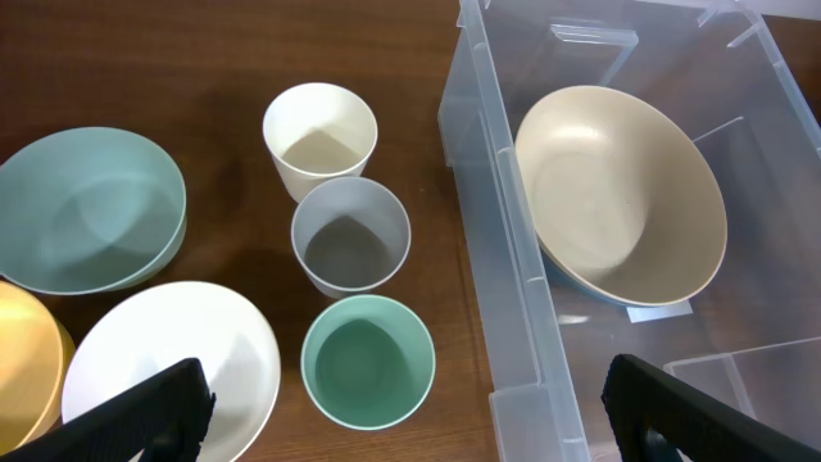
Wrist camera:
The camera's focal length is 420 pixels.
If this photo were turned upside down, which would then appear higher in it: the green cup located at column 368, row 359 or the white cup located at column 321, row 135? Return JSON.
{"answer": "the green cup"}
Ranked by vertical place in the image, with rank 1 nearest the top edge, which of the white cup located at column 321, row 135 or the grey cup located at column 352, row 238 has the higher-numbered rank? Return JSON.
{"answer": "the grey cup"}
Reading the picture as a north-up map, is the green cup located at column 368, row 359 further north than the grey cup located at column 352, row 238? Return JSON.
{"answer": "no"}
